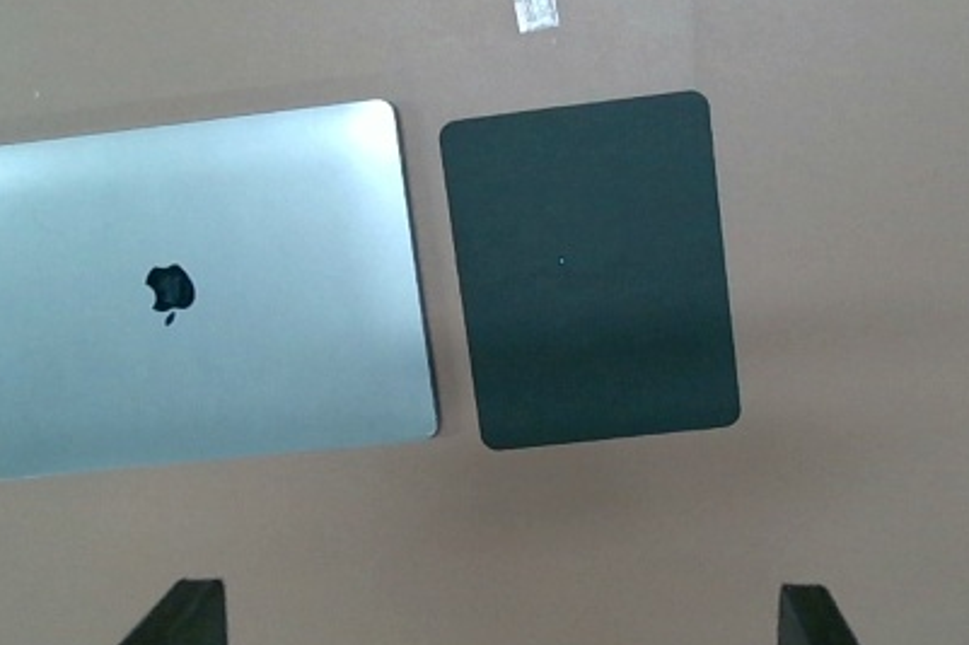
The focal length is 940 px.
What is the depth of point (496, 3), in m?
0.554
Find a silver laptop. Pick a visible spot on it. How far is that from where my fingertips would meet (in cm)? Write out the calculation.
Where the fingertips would meet: at (504, 606), depth ≈ 16.4 cm
Silver laptop: at (172, 291), depth ≈ 57.9 cm
Forward = object depth - fingertip depth = 57.9 - 16.4 = 41.5 cm
Right of the fingertips ≈ -23.2 cm
Down from the fingertips ≈ -3.8 cm
Total distance = √(forward² + right² + down²) = √(41.5² + (-23.2)² + (-3.8)²) = 47.7 cm
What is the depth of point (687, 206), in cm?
56.3
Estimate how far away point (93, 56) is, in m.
0.572
